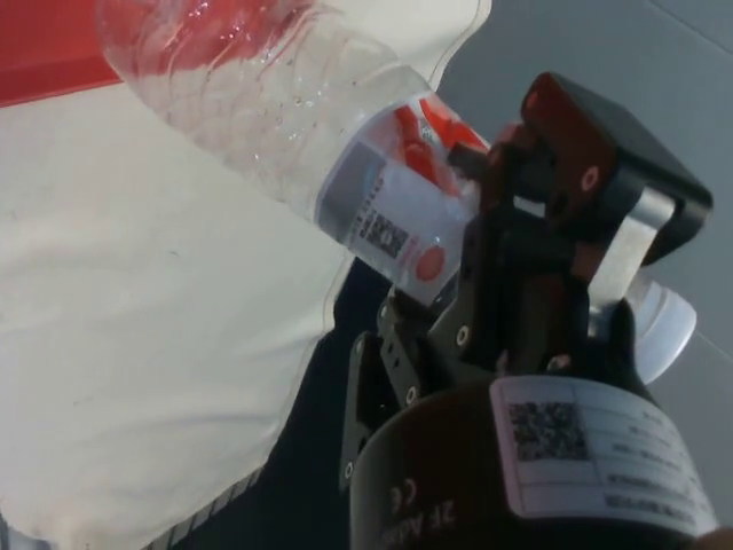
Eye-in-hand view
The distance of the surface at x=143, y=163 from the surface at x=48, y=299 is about 11.2 cm.
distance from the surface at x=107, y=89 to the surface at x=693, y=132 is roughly 85.1 cm
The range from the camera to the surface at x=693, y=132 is 97.7 cm.
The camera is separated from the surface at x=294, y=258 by 68.8 cm.
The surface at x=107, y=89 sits 37.5 cm from the camera.
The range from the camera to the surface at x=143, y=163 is 43.7 cm.
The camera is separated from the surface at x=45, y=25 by 31.7 cm.
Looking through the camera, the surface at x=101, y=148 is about 40.2 cm away.
